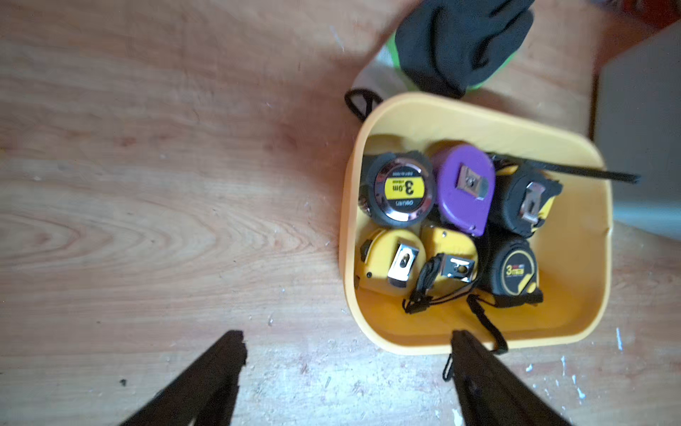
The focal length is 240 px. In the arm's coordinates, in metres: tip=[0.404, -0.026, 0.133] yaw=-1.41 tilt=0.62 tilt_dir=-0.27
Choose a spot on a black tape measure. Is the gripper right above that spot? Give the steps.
Black tape measure: pixel (396, 179)
Where the gripper would land: (303, 282)
Gap right in the picture ≈ 0.068 m
Gap up in the picture ≈ 0.080 m
Picture right, in the arm's axes = (cos(yaw), sin(yaw)) = (cos(-1.41), sin(-1.41)) = (0.160, -0.987)
Picture up, in the arm's axes = (-sin(yaw), cos(yaw)) = (0.987, 0.160)
Move = gap right × picture right + gap up × picture up = 0.068 × (0.160, -0.987) + 0.080 × (0.987, 0.160) = (0.090, -0.054) m
New position = tip + move = (0.404, -0.026) + (0.090, -0.054) = (0.494, -0.080) m
Distance to move = √(0.090² + (-0.054)²) = 0.105 m
Lined up (within 0.02 m)? 0.105 ≥ 0.02, so no
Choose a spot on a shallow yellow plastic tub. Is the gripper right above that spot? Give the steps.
Shallow yellow plastic tub: pixel (417, 120)
Where the gripper would land: (303, 282)
Gap right in the picture ≈ 0.084 m
Gap up in the picture ≈ 0.125 m
Picture right, in the arm's axes = (cos(yaw), sin(yaw)) = (cos(-1.41), sin(-1.41)) = (0.160, -0.987)
Picture up, in the arm's axes = (-sin(yaw), cos(yaw)) = (0.987, 0.160)
Move = gap right × picture right + gap up × picture up = 0.084 × (0.160, -0.987) + 0.125 × (0.987, 0.160) = (0.137, -0.063) m
New position = tip + move = (0.404, -0.026) + (0.137, -0.063) = (0.541, -0.089) m
Distance to move = √(0.137² + (-0.063)²) = 0.151 m
Lined up (within 0.02 m)? 0.151 ≥ 0.02, so no
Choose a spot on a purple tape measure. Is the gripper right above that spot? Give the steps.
Purple tape measure: pixel (464, 167)
Where the gripper would land: (303, 282)
Gap right in the picture ≈ 0.138 m
Gap up in the picture ≈ 0.094 m
Picture right, in the arm's axes = (cos(yaw), sin(yaw)) = (cos(-1.41), sin(-1.41)) = (0.160, -0.987)
Picture up, in the arm's axes = (-sin(yaw), cos(yaw)) = (0.987, 0.160)
Move = gap right × picture right + gap up × picture up = 0.138 × (0.160, -0.987) + 0.094 × (0.987, 0.160) = (0.115, -0.121) m
New position = tip + move = (0.404, -0.026) + (0.115, -0.121) = (0.519, -0.147) m
Distance to move = √(0.115² + (-0.121)²) = 0.167 m
Lined up (within 0.02 m)? 0.167 ≥ 0.02, so no
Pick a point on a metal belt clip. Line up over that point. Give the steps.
Metal belt clip: pixel (530, 206)
Where the gripper would land: (303, 282)
Gap right in the picture ≈ 0.215 m
Gap up in the picture ≈ 0.062 m
Picture right, in the arm's axes = (cos(yaw), sin(yaw)) = (cos(-1.41), sin(-1.41)) = (0.160, -0.987)
Picture up, in the arm's axes = (-sin(yaw), cos(yaw)) = (0.987, 0.160)
Move = gap right × picture right + gap up × picture up = 0.215 × (0.160, -0.987) + 0.062 × (0.987, 0.160) = (0.096, -0.202) m
New position = tip + move = (0.404, -0.026) + (0.096, -0.202) = (0.500, -0.228) m
Distance to move = √(0.096² + (-0.202)²) = 0.224 m
Lined up already (within 0.02 m)? 0.224 ≥ 0.02, so no
